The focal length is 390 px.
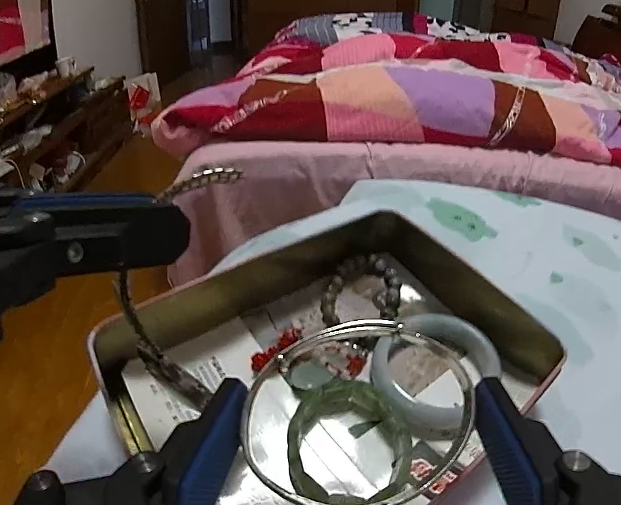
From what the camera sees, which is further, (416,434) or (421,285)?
(421,285)

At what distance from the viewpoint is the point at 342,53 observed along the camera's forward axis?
100.2cm

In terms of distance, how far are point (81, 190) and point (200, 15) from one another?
3.181 m

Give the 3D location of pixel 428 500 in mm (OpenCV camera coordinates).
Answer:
(52, 113, 147)

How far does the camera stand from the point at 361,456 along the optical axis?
0.170 m

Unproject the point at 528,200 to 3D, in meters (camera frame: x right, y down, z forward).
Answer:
(0.219, -0.056, 0.349)

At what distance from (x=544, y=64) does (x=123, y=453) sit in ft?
4.632

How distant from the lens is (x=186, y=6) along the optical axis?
3.378 metres

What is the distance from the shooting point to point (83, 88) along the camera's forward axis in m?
1.644

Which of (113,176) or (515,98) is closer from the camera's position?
(515,98)

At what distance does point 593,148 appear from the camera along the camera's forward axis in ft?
2.618

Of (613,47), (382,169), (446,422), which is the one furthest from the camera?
(613,47)

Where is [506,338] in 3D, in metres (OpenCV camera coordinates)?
(0.113, 0.049, 0.203)

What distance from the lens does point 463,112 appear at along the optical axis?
0.790 meters

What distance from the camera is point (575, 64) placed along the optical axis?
110.9 cm

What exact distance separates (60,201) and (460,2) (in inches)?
158.67

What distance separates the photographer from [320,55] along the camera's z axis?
3.495 feet

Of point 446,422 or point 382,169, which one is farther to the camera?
point 382,169

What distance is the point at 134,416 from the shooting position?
0.562ft

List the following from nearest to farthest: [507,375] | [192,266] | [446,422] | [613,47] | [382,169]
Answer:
[446,422] → [507,375] → [382,169] → [192,266] → [613,47]

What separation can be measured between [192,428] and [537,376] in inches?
7.47

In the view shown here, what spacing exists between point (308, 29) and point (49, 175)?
1350 mm

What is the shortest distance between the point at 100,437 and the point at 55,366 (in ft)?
3.413
